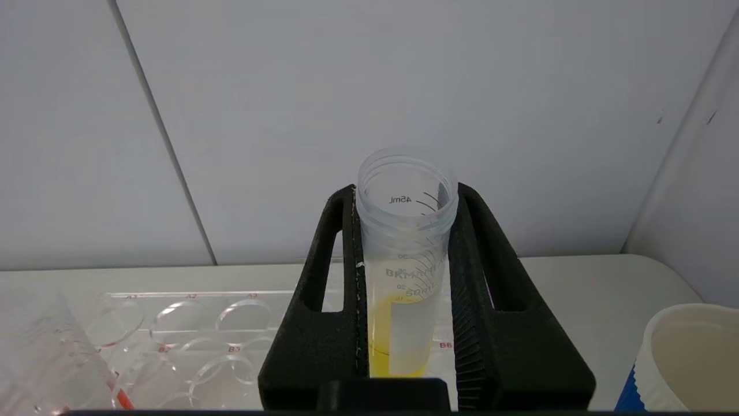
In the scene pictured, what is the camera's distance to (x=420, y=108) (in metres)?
0.277

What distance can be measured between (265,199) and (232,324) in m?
0.104

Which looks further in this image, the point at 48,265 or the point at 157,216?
the point at 48,265

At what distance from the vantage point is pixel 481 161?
1.000 ft

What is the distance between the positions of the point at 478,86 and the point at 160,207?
280mm

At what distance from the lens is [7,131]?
0.281 metres

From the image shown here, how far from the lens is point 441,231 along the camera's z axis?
148 millimetres

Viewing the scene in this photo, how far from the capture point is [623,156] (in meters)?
0.307

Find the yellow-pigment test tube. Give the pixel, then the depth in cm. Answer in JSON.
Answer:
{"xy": [406, 271], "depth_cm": 15.6}

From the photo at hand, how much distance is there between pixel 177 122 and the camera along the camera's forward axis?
0.914ft

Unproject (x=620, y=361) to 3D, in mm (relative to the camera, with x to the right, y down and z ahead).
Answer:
(172, 103, 259)

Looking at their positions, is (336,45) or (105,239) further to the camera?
(105,239)

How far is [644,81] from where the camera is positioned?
0.888ft

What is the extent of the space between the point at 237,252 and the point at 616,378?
1.044 ft

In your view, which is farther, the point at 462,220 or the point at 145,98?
the point at 145,98

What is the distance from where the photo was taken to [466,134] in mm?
291

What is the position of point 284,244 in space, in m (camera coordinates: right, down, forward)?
(-0.082, 0.029, 0.351)

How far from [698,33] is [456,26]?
16.5cm
